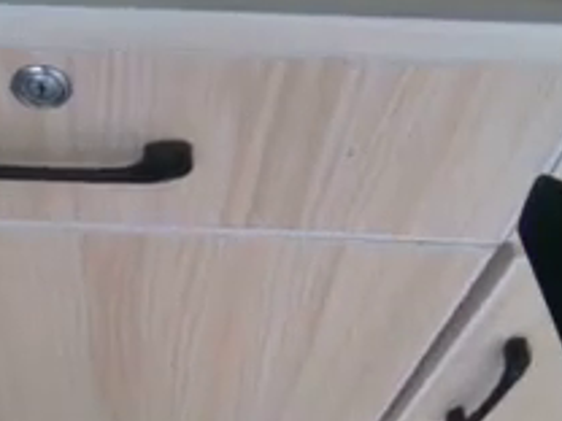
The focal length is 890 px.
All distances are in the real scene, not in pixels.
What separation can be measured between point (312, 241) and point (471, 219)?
7.4 centimetres

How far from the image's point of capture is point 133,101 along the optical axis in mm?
348

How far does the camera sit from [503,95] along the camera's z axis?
36.2 cm

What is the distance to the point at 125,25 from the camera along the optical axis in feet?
1.04

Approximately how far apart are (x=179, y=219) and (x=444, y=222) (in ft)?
0.41

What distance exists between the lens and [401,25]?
0.33 m

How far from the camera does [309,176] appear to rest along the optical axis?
397 mm

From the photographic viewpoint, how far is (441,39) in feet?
1.10

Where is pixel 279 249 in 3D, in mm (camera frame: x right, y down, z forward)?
(-2, 20, 446)

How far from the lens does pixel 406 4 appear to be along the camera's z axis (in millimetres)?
333

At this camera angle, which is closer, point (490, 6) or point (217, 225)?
point (490, 6)

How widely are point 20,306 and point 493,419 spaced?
35.3 centimetres

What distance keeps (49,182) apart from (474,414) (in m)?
0.34

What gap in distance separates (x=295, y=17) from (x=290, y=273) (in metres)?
0.18

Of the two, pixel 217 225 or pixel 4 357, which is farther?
pixel 4 357

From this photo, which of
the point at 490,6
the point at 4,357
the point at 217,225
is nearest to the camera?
the point at 490,6

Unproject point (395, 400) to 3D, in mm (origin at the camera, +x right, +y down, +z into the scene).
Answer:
(76, 131, 624)

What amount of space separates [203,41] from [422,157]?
116 millimetres

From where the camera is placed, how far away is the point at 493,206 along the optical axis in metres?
0.42

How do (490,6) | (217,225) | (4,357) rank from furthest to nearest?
(4,357), (217,225), (490,6)

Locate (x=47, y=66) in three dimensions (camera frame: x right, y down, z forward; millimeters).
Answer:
(-89, -55, 327)

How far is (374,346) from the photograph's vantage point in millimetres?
549

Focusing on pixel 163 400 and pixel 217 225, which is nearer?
pixel 217 225
